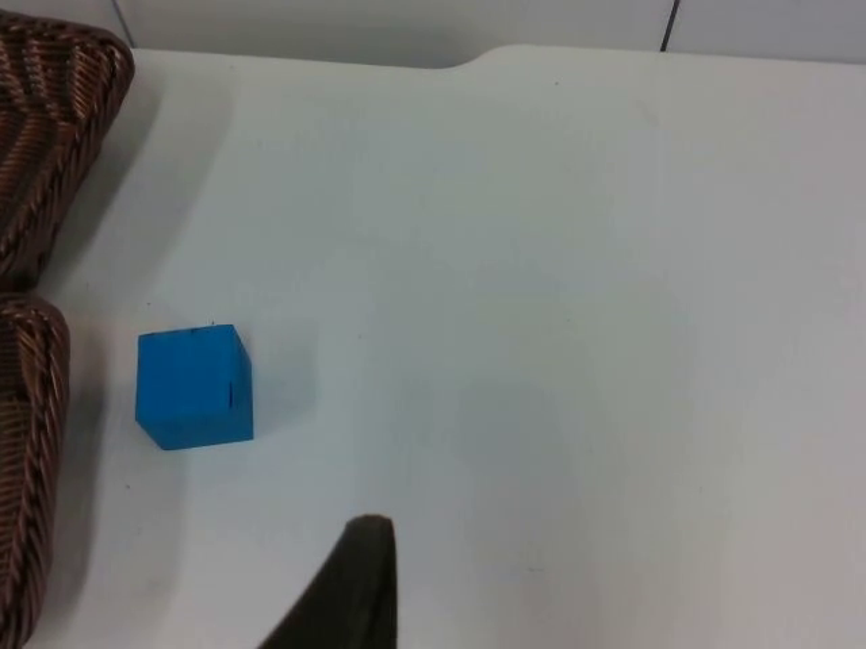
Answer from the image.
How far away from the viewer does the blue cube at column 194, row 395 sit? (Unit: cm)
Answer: 42.7
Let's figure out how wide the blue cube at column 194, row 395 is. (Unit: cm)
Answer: 6.4
